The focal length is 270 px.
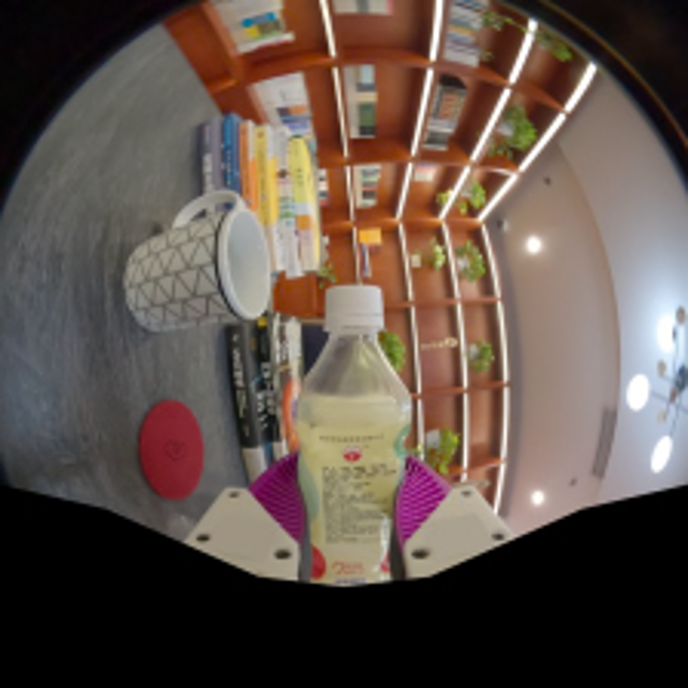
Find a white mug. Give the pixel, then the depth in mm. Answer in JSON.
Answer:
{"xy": [195, 262], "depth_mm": 131}

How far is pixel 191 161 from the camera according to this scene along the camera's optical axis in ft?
0.671

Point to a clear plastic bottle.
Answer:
(348, 446)

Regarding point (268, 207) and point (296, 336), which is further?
point (296, 336)

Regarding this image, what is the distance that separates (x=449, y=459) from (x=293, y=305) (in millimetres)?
1993

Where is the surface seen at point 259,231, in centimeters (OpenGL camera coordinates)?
(-6.6, 8.4, -18.5)

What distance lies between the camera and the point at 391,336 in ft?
7.328

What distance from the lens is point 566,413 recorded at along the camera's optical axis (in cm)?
144.0

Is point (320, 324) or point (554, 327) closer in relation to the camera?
point (320, 324)

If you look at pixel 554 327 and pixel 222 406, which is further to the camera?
pixel 554 327

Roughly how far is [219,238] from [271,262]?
0.187 meters

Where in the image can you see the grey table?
(109, 185)

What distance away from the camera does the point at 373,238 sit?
235.7 centimetres

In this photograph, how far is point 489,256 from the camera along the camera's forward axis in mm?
2231

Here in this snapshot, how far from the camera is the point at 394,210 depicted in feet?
7.730

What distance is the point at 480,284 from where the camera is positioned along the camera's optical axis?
235.6 centimetres

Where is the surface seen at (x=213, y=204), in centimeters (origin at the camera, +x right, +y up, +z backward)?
(-11.5, 12.0, -18.9)

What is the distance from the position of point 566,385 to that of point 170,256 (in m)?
2.252

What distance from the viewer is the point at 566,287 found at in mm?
1409

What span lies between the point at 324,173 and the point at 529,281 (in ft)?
6.326
